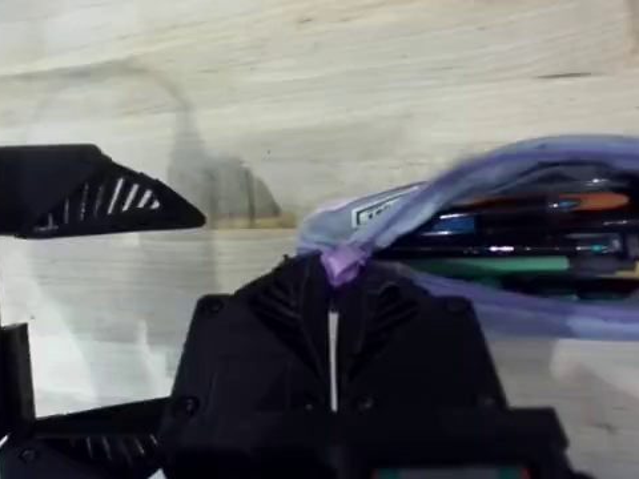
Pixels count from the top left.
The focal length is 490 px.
Find the depth of the spot at pixel (565, 422). [mm] No need to be exact. 296
In this picture, how far from the camera is the spot at pixel (241, 41) in mm? No need to be exact. 360
Does the camera see the spot at pixel (181, 242) from a shorter distance than the spot at pixel (424, 39)? Nope
